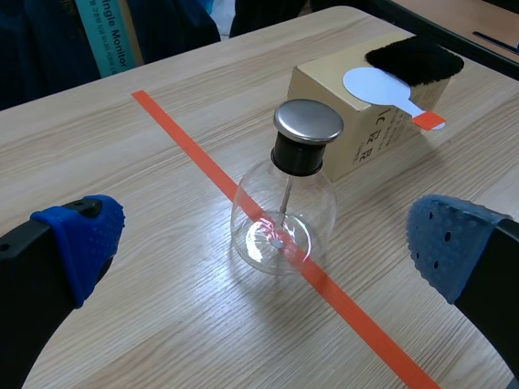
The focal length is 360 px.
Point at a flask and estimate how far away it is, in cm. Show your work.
Position in the image: (292, 198)
Opposite edges: (243, 177), (333, 195)
Size in the image = √((333 − 243)² + (195 − 177)²) = 92 px
True size ≈ 7.9 cm
Distance = focal length × true size ÷ size in the image = 360 × 7.9 ÷ 92 = 30.9 cm
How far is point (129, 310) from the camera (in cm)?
31.2
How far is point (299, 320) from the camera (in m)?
0.312
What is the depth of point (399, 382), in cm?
28.2
